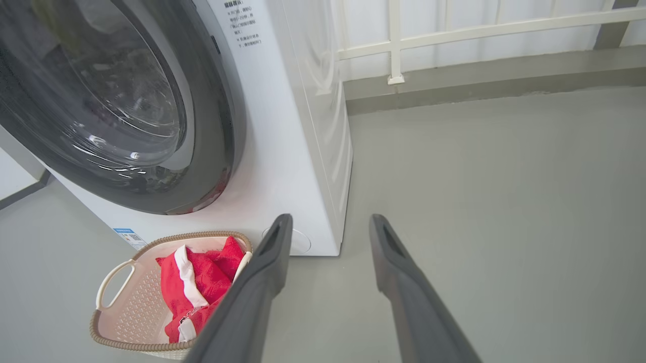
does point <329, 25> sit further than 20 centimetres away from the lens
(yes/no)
yes
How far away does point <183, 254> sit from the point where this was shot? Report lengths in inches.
18.0 inches
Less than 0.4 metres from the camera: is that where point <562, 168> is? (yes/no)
no
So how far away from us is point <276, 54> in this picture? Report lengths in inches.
11.1 inches
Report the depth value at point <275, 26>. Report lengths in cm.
27.1 centimetres
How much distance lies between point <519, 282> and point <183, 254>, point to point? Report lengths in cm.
61.1 centimetres
